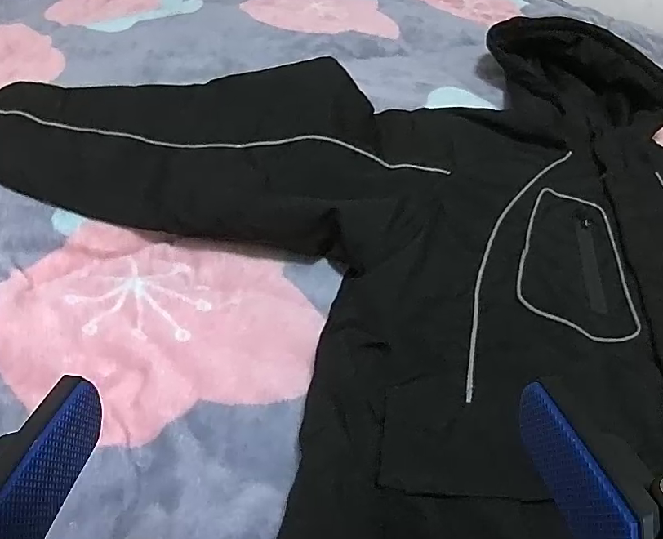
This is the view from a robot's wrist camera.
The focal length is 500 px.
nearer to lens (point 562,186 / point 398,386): point 398,386
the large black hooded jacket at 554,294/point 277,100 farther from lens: point 277,100
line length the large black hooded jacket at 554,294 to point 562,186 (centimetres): 15.4
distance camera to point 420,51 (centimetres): 65.4
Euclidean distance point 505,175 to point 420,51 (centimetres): 30.2
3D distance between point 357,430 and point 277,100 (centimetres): 30.0
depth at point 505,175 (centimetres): 44.7
